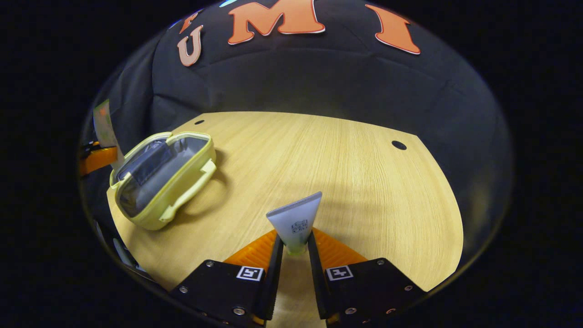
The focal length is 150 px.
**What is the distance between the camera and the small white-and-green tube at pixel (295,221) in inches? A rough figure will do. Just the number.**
4

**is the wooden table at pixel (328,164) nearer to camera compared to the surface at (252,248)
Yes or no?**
No

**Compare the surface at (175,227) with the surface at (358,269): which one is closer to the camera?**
surface at (358,269)

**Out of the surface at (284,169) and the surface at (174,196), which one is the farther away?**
surface at (284,169)

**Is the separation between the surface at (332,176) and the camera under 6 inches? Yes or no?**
No

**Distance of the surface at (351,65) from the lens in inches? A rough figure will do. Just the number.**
13

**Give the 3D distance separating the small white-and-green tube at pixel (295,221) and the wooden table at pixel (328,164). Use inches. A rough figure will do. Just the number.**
9

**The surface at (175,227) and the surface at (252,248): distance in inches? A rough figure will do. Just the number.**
9

